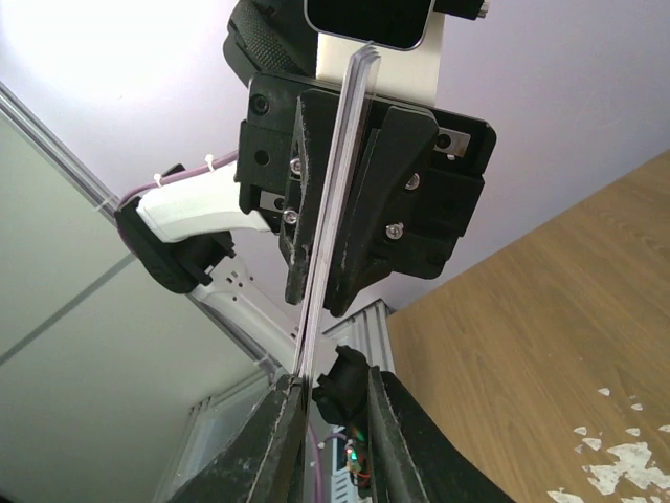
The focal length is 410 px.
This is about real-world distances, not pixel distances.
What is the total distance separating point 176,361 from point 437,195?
38.26 inches

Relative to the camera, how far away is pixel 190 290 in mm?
475

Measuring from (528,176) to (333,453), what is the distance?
1.914ft

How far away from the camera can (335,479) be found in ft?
1.902

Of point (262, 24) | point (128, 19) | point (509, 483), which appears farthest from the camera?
point (128, 19)

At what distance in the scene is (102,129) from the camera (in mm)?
725

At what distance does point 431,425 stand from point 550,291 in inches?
24.13

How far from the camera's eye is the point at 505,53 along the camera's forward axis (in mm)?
660

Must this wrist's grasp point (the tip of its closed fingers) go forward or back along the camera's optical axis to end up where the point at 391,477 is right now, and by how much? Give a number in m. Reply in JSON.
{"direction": "back", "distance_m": 0.030}

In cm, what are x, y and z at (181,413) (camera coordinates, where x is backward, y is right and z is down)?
(-106.4, -40.5, 41.8)

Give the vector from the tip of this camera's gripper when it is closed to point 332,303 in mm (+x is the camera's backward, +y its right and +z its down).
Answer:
(-5, -2, -21)

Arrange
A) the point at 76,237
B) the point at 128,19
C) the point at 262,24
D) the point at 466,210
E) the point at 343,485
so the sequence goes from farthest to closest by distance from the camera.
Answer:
the point at 76,237
the point at 128,19
the point at 343,485
the point at 262,24
the point at 466,210

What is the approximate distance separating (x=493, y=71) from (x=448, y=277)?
1.267ft

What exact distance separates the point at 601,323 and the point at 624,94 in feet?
1.408

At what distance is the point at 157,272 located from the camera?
1.507 feet

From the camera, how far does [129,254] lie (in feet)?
2.814

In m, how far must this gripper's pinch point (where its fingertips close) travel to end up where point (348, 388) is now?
0.451

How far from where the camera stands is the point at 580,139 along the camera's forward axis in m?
0.718

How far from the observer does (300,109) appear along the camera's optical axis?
0.138 m

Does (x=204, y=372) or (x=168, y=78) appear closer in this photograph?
(x=168, y=78)

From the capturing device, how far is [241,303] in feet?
1.639

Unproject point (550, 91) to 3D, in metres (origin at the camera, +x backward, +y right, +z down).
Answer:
(-0.684, 0.360, -0.272)

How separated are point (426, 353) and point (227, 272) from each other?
13.93 inches

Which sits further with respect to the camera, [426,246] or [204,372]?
[204,372]

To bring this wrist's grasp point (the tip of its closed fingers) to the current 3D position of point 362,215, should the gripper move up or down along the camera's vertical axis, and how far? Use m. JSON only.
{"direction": "up", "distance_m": 0.043}

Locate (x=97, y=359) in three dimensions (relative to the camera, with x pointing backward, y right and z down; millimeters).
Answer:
(-988, -581, 260)

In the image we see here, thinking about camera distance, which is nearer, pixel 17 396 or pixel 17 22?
pixel 17 22
